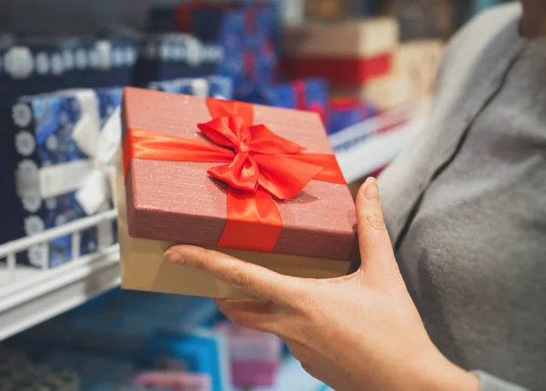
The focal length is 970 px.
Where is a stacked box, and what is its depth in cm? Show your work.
Pixel: (342, 50)
Edge pixels: (287, 54), (396, 46)
Apparent size = √((396 − 287)² + (54 − 46)²) = 109 px
Physical size ≈ 13.9 cm
Depth = focal length × physical size / apparent size = 970 × 13.9 / 109 = 123.7 cm
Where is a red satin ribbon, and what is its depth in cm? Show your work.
Pixel: (242, 169)
Edge pixels: (129, 129), (344, 182)
Apparent size = √((344 − 129)² + (182 − 129)²) = 221 px
Physical size ≈ 14.0 cm
Depth = focal length × physical size / apparent size = 970 × 14.0 / 221 = 61.4 cm
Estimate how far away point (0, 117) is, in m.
0.655
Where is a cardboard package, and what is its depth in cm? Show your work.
Pixel: (217, 203)
Edge pixels: (119, 172), (354, 220)
Apparent size = √((354 − 119)² + (220 − 172)²) = 240 px
Physical size ≈ 15.0 cm
Depth = focal length × physical size / apparent size = 970 × 15.0 / 240 = 60.6 cm
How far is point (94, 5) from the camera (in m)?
1.064
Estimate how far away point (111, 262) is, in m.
0.679
